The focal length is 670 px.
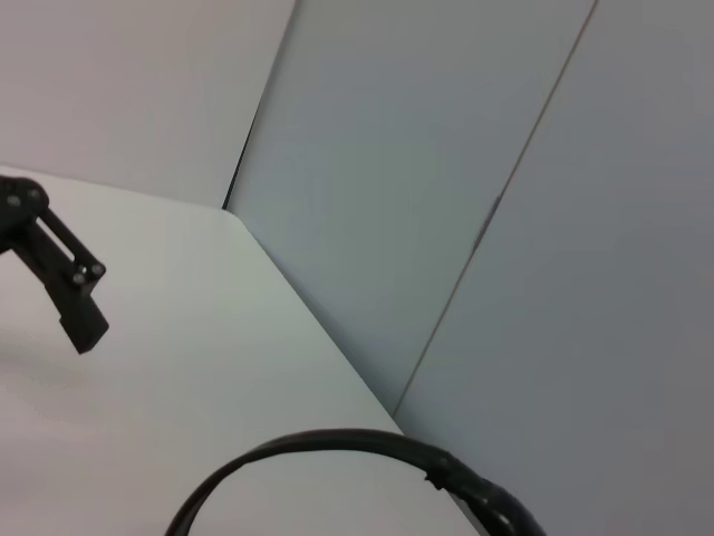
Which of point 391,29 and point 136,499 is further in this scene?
point 391,29

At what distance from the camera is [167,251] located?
0.683 meters

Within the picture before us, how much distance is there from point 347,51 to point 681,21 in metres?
0.358

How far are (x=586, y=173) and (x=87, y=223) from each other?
473 mm

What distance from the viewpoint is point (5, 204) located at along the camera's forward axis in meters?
0.256

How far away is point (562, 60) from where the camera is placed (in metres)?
0.480

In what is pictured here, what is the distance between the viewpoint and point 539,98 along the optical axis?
492mm

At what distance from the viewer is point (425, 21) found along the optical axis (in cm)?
59.9

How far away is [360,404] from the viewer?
0.565 m

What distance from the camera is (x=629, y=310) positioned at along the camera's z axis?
420mm

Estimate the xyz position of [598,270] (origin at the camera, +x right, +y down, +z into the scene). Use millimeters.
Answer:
(152, 1, 440)

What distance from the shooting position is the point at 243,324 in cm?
60.9

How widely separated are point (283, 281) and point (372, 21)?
28.1 cm

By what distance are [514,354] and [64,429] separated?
0.986 feet

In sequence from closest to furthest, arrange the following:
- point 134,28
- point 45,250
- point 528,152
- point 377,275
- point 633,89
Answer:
point 45,250 < point 633,89 < point 528,152 < point 377,275 < point 134,28

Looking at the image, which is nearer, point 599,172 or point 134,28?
point 599,172

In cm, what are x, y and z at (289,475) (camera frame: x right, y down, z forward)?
(-5.0, 13.6, 44.9)

